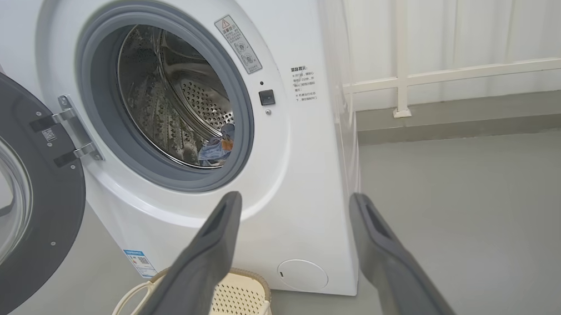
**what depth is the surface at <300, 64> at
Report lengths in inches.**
13.2

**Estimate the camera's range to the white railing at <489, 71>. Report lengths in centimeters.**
95.4

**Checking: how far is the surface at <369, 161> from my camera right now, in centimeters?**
99.7

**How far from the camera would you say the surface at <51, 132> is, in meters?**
0.465

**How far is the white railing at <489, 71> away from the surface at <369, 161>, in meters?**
0.544

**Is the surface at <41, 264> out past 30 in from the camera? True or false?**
False.

